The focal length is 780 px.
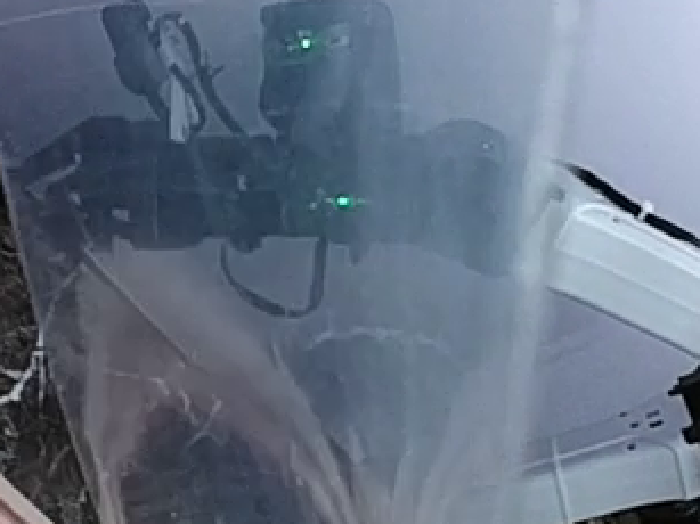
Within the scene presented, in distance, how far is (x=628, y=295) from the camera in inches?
15.83

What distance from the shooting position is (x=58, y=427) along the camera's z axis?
503 mm

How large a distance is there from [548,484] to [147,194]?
30.6 centimetres

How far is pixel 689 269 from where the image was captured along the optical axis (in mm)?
393

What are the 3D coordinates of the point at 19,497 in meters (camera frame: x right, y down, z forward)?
(-0.201, 0.144, 0.434)

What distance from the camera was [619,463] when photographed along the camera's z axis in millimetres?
462

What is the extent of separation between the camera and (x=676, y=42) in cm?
58.4

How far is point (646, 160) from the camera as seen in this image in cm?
63.3

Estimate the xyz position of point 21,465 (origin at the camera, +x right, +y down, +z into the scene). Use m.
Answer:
(-0.209, 0.130, 0.458)

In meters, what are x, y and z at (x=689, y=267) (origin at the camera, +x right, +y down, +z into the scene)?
(0.182, 0.004, 0.394)

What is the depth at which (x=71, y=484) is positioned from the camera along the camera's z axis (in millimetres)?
483

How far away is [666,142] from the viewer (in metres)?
0.624

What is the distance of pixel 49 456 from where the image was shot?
1.574 feet
